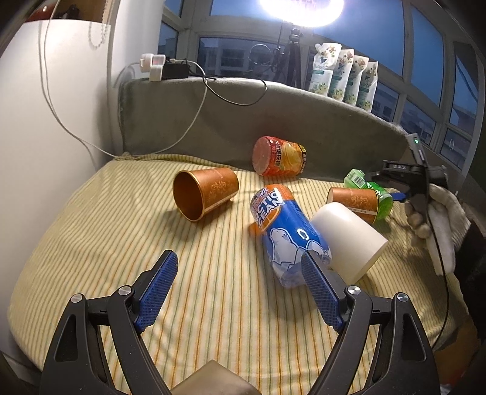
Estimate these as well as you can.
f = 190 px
Operator: hey, in this photo is the orange-red snack cup near (278, 156) on the left or right side of the striped cushion near (121, 243)? Answer in JSON.
Robot: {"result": "right"}
Operator: Where the orange-red snack cup near (278, 156) currently is, that's where the orange paper cup near (204, 193) should go; what's the move in the camera's left/right, up/down and forward/back directions? Give it in mm. Count right and up and forward as positive. Answer in JSON.
Robot: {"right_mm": 119, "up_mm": 78, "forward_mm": 117}
Operator: If the orange-red snack cup near (278, 156) is the reference, is the white cup near (349, 239) closer to the camera or farther away? Answer in JSON.
Robot: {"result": "closer"}
Operator: To reach the orange-red snack cup near (278, 156), which is stationary, would the blue Arctic Ocean cup near (289, 234) move closer to the camera or farther from the camera? Answer in JSON.
Robot: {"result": "farther"}
